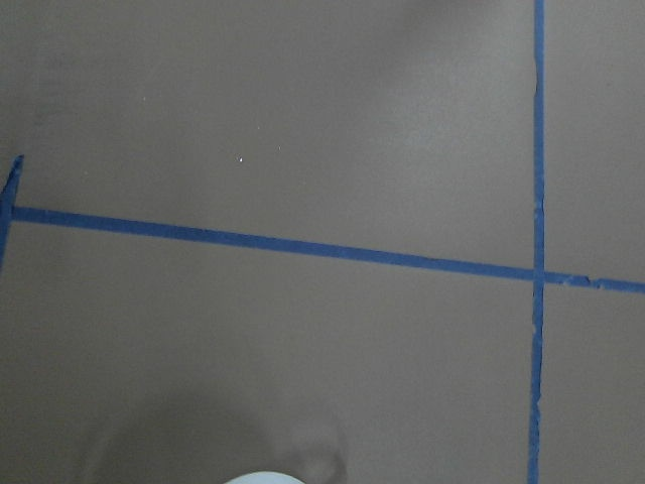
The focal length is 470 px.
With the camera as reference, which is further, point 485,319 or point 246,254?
point 485,319

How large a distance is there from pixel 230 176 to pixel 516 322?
0.255 m

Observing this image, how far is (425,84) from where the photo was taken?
391mm

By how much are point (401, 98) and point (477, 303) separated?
178mm

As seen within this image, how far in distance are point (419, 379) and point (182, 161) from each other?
24.1 centimetres

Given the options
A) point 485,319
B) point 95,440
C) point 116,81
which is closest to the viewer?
point 95,440

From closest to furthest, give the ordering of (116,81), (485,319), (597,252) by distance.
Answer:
(116,81)
(485,319)
(597,252)

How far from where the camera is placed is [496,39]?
41.2cm

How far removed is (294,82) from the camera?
36.7 cm

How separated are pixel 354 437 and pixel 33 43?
0.364 metres

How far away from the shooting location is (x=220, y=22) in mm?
361

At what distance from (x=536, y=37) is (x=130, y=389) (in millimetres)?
443

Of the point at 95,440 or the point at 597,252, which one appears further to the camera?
the point at 597,252

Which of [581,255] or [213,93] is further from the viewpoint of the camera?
[581,255]

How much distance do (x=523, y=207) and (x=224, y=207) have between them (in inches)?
9.74

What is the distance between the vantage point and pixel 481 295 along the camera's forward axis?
14.84 inches

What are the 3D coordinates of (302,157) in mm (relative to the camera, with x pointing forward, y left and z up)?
(361, 15, 66)

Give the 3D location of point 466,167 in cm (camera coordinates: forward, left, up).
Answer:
(38.9, -11.9, 6.3)

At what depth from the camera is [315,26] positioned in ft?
1.238

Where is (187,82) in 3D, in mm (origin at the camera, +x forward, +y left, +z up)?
(350, 101, 121)

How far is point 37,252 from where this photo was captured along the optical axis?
0.314 m

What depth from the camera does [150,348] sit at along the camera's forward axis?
1.056 feet

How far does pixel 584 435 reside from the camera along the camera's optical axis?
0.382 m
